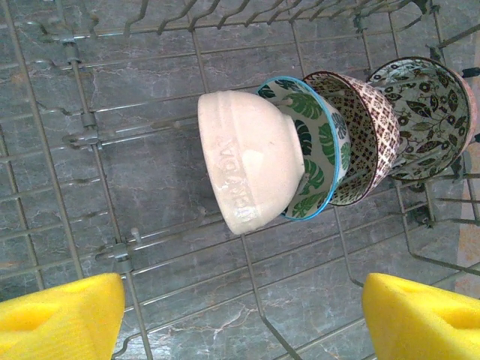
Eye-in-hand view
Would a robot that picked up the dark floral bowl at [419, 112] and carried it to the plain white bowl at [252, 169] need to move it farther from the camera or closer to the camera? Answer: closer
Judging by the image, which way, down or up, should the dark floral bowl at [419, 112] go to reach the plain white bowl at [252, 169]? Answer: down
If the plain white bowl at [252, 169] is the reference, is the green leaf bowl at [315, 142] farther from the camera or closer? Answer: farther
